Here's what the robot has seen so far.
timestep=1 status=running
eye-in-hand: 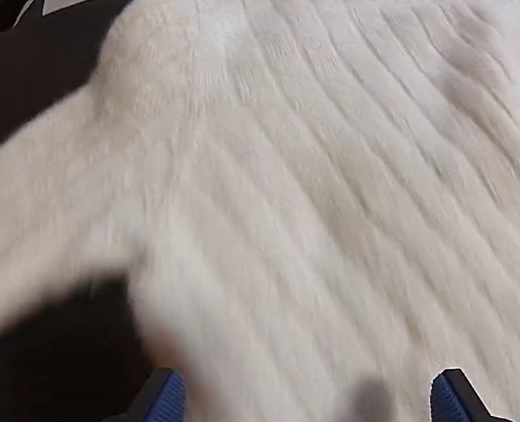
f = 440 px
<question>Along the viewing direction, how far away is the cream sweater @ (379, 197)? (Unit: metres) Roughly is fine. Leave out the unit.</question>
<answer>0.16</answer>
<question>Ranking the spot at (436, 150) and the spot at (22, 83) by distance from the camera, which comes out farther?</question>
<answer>spot at (22, 83)</answer>
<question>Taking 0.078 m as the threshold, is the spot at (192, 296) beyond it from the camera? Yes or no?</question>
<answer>Yes</answer>
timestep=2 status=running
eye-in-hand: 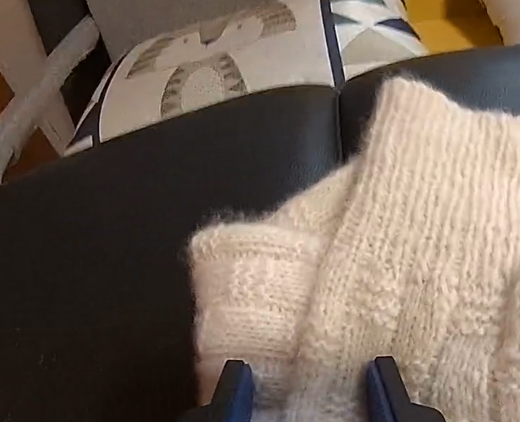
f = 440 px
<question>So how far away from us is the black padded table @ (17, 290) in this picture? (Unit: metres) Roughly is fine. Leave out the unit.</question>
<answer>0.25</answer>
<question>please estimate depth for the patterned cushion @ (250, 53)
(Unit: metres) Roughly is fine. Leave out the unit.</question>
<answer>0.52</answer>
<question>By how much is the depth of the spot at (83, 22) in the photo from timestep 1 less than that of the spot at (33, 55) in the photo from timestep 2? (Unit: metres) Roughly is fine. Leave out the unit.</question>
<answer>0.81</answer>
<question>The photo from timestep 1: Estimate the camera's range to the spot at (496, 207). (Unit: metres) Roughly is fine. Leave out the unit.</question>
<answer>0.15</answer>
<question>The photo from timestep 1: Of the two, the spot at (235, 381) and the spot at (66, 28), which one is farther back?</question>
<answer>spot at (66, 28)</answer>
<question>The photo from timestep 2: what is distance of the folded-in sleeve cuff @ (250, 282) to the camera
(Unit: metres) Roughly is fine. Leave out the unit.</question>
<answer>0.13</answer>
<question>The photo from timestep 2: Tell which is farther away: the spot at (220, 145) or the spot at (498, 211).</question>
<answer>spot at (220, 145)</answer>
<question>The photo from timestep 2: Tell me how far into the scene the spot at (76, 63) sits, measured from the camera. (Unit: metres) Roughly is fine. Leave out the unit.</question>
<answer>0.70</answer>
